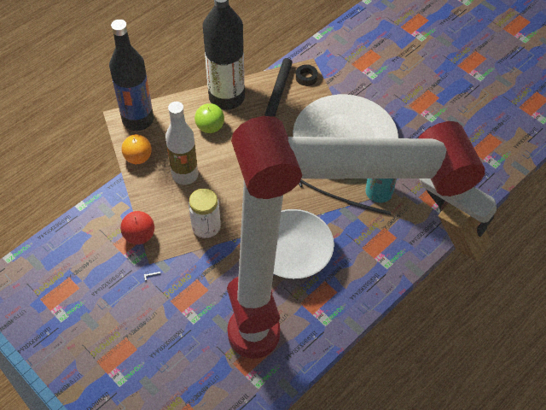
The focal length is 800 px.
Of point [295, 240] and the block located at [464, 232], the shallower in depth is the block located at [464, 232].
Comparing point [135, 138] and point [397, 321], the more distant object is point [397, 321].
The jar located at [205, 213] appears at a camera distance of 1.64 m.
Going straight from the jar located at [205, 213] to the bowl located at [302, 244] covers 0.22 m.
From the lens, the bowl located at [302, 244] is about 1.71 m away.
The range from the camera to point [275, 310] is 1.45 m.
